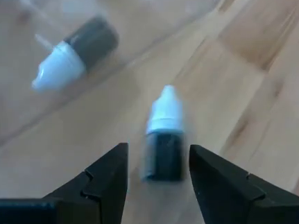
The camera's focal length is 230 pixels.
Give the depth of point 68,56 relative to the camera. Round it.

11 cm

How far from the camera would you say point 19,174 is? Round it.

11 cm

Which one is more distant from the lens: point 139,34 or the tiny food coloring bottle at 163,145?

Point 139,34

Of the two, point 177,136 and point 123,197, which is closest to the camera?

Point 123,197

